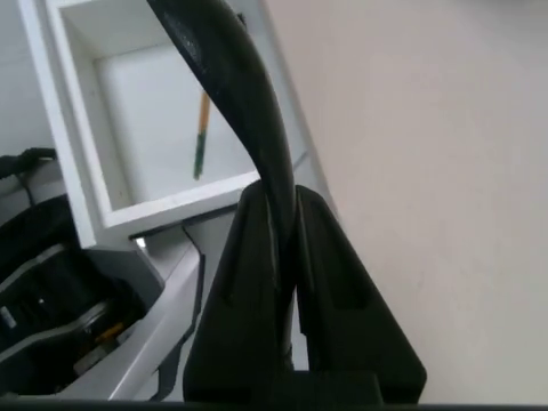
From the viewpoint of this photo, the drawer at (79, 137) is 483 millimeters away.
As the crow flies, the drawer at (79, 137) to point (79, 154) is 30 millimeters.
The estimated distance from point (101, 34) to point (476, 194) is 565 millimeters.
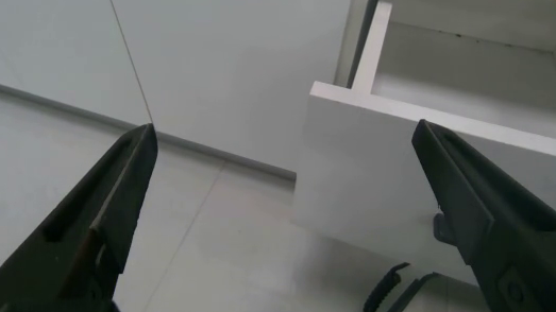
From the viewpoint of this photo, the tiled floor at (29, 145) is 883 millimeters away.
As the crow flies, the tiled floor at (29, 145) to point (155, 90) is 456 millimeters.
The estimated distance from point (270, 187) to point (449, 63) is 451 millimeters.
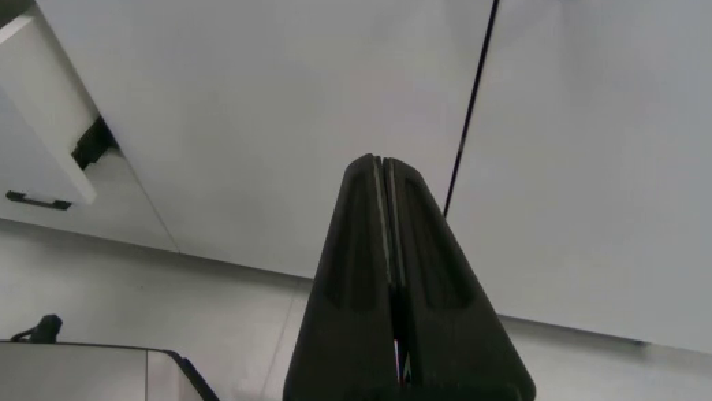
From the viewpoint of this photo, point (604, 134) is 431 millimeters away.
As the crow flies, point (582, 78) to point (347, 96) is 208 millimeters.
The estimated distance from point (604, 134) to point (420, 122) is 175 millimeters.
